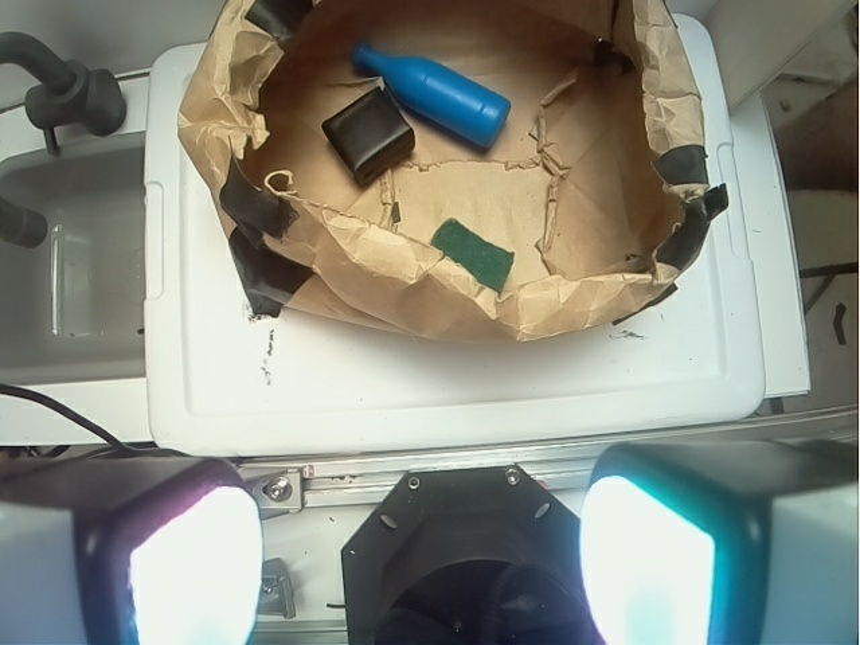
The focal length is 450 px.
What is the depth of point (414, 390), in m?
0.291
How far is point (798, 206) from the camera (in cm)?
29.8
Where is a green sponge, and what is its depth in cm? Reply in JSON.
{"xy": [473, 254], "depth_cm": 27.5}
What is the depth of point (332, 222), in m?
0.187
